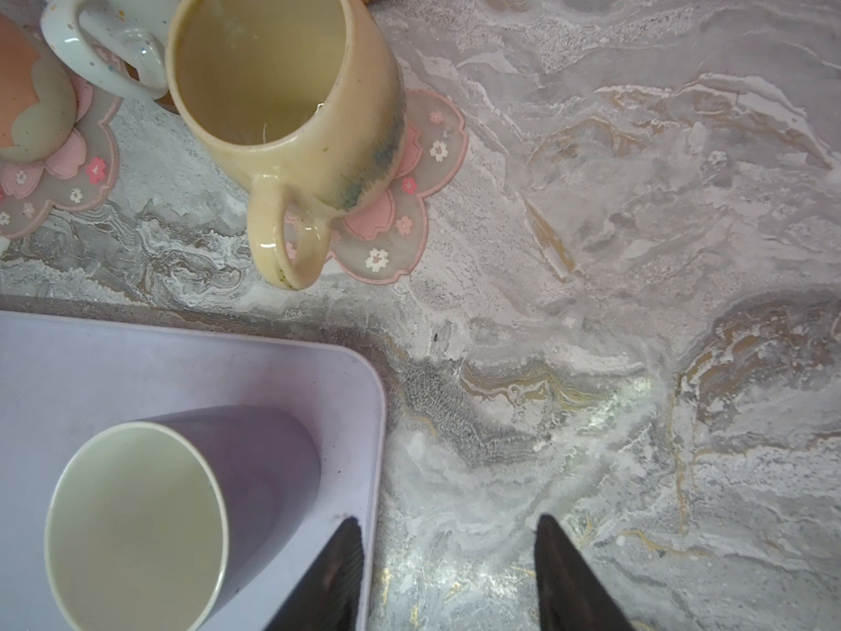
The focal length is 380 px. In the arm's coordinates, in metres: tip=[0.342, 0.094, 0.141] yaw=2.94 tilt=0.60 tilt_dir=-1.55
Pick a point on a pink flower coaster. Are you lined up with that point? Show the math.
Pink flower coaster: at (381, 237)
Going straight down, the gripper lands at: (475, 441)
Error right in the picture ≈ -0.057 m
Error up in the picture ≈ 0.118 m
Picture right, in the arm's axes = (cos(yaw), sin(yaw)) = (cos(2.94), sin(2.94)) = (-0.980, 0.200)
Picture up, in the arm's axes = (-sin(yaw), cos(yaw)) = (-0.200, -0.980)
Move = error right · picture right + error up · picture up = -0.057 · (-0.980, 0.200) + 0.118 · (-0.200, -0.980) = (0.032, -0.127) m
Target = tip + move = (0.342, 0.094) + (0.032, -0.127) = (0.374, -0.033) m
Distance to move = √(0.032² + (-0.127)²) = 0.131 m
Lined up (within 0.02 m)? 0.131 ≥ 0.02, so no
